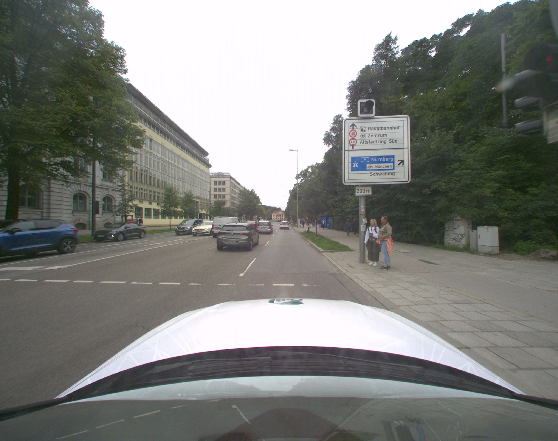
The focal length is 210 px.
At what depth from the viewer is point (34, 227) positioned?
29.3ft

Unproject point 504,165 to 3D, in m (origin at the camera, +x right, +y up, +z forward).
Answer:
(10.11, 2.42, 9.53)

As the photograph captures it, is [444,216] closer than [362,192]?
No

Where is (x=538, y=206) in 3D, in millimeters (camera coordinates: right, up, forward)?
(10147, 508, 8278)

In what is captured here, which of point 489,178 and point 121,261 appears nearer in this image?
point 121,261

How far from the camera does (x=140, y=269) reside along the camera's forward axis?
6502 mm

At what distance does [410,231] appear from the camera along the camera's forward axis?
511 inches

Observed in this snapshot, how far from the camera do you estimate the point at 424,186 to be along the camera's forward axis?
11536 mm

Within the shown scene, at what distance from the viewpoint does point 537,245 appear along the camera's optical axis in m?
8.34

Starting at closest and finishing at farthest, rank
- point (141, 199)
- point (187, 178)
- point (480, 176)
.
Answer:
1. point (480, 176)
2. point (141, 199)
3. point (187, 178)

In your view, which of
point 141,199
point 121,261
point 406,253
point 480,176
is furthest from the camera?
point 141,199

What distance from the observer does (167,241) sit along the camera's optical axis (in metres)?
14.7

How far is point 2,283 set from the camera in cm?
493

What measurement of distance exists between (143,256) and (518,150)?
16.9m

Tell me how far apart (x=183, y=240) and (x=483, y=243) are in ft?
56.8

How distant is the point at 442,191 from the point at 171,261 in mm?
13761

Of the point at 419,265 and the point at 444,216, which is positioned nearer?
the point at 419,265

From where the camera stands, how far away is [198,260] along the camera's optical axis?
26.1 feet

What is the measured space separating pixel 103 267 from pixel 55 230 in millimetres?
5268

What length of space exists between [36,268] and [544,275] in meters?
14.6

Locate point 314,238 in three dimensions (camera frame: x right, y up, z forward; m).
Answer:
(2.57, -1.55, 16.83)

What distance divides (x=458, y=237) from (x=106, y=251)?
17156 mm

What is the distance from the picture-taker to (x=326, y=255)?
9495 millimetres
